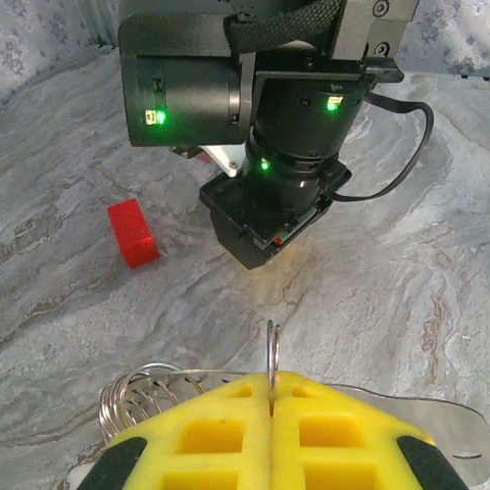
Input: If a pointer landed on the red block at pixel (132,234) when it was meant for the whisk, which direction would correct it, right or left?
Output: right
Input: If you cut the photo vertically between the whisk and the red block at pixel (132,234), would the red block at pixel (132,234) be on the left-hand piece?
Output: yes
